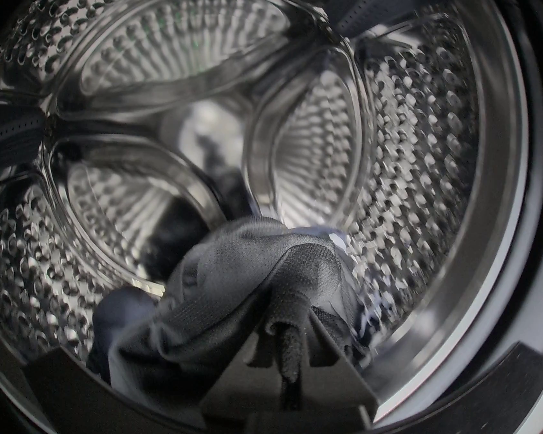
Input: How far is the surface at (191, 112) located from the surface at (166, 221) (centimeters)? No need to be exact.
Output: 14 centimeters
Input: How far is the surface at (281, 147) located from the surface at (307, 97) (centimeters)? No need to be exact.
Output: 8 centimeters
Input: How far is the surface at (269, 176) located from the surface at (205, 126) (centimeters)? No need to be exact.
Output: 9 centimeters
